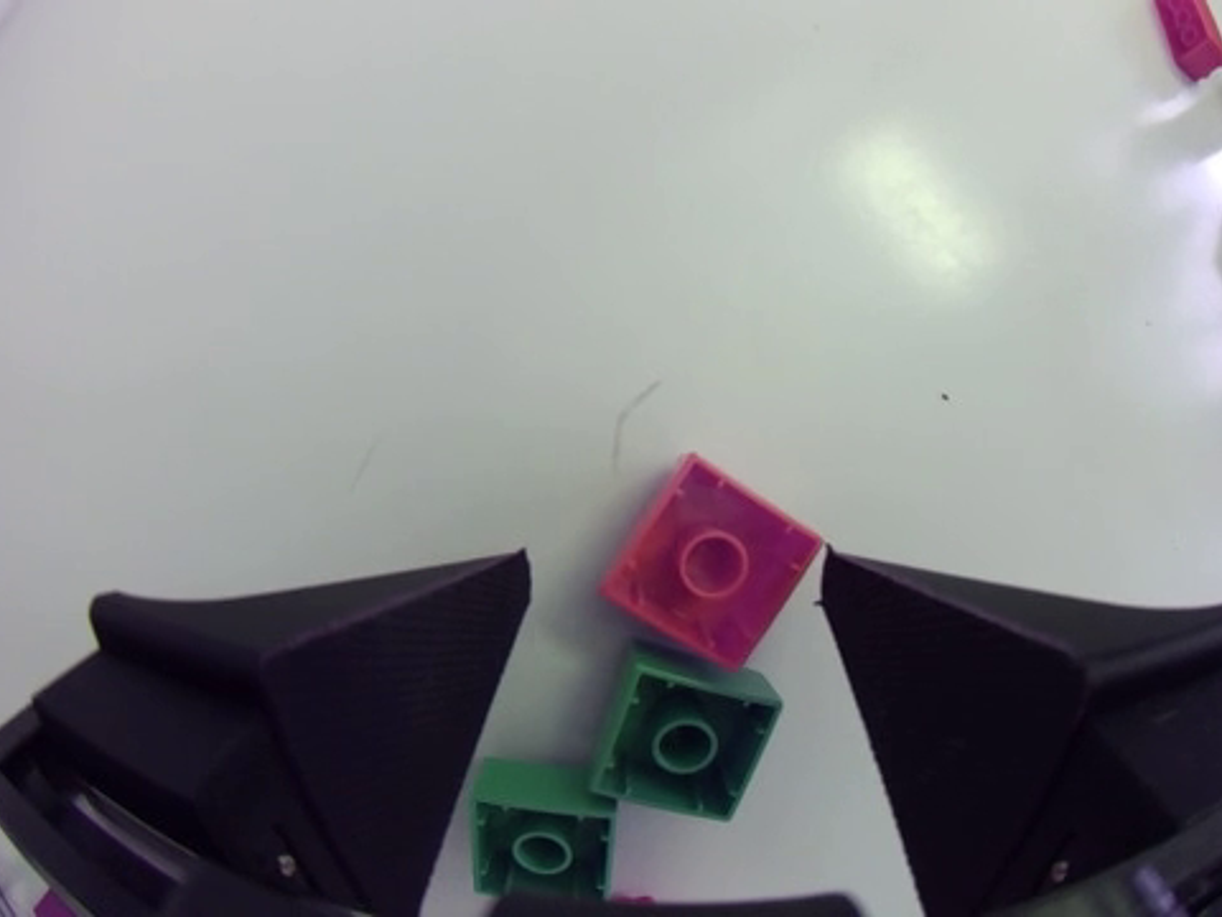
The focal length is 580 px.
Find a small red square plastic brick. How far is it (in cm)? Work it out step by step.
Location: (714, 548)
Opposite edges: (663, 635), (755, 494)
Apparent span = √((755 - 663)² + (635 - 494)²) = 168 px
Real span ≈ 3.2 cm
Depth = focal length × real span / apparent span = 580 × 3.2 / 168 = 11.0 cm
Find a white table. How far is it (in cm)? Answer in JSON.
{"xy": [393, 255], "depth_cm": 12.7}
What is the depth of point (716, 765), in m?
0.110
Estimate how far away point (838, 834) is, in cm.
12.5
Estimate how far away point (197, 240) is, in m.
0.122
